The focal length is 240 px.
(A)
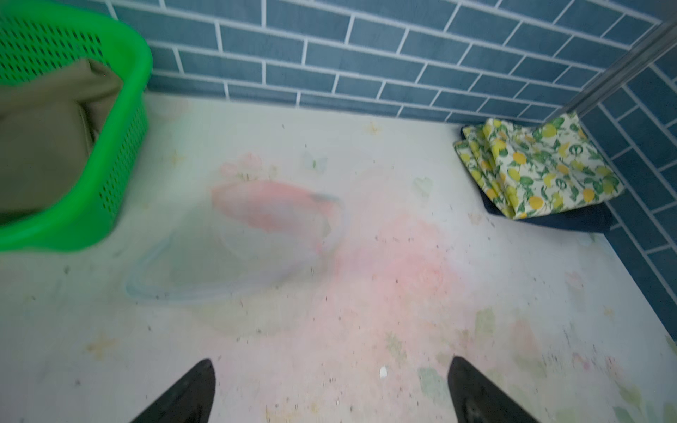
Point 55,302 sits 22.2 cm from the camera.
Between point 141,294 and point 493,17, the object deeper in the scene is point 493,17.
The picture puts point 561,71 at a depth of 49.3 cm.
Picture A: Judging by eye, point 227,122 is 35.4 cm from the camera.
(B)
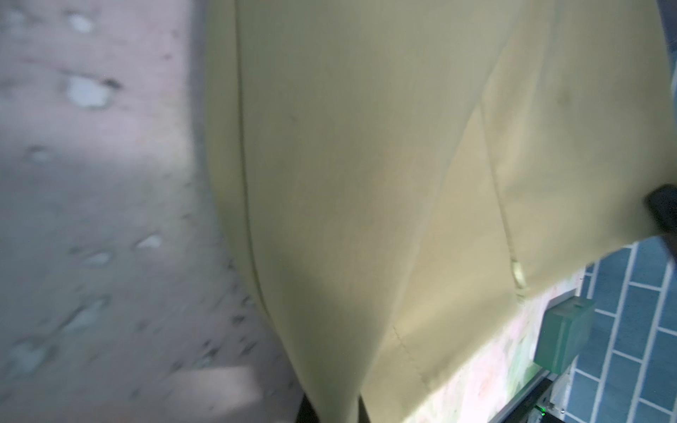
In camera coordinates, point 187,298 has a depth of 6.4 cm.
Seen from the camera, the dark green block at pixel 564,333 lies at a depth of 28.2 cm.
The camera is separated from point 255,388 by 7.9 cm.
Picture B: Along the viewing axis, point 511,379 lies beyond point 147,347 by 20.1 cm.
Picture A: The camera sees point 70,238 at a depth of 22.1 cm.
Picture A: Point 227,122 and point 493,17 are 45.3 cm apart.
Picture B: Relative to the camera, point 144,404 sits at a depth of 6.2 cm.
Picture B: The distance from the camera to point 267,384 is 8.1 cm.
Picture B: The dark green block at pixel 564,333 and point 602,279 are 31.8 cm apart.
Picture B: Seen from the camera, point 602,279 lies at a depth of 46.7 cm.
